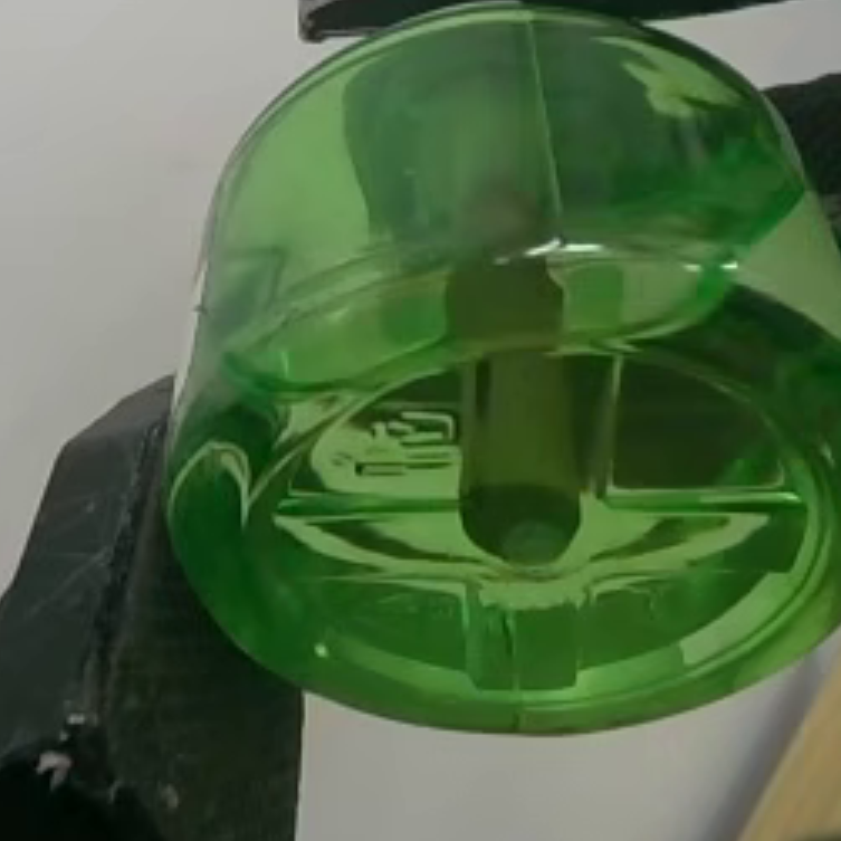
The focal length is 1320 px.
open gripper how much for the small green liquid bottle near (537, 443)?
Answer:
40 mm.
